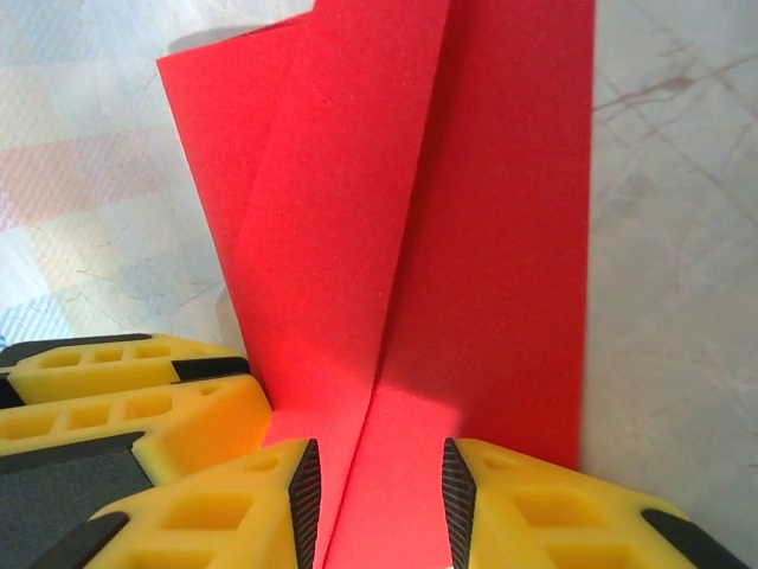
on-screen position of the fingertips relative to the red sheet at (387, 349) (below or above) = below
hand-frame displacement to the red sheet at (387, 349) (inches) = 0.1 right; 0.7 up; 0.6 forward
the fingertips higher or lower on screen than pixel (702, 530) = higher
